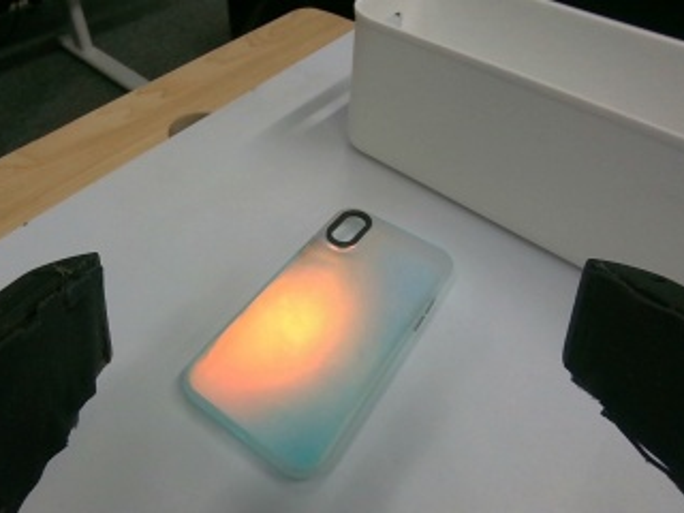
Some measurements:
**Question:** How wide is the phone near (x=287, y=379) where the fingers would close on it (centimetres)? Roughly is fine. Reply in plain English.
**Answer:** Best guess: 8 cm.

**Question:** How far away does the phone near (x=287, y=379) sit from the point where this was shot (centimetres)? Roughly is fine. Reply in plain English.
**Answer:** About 22 cm from the camera.

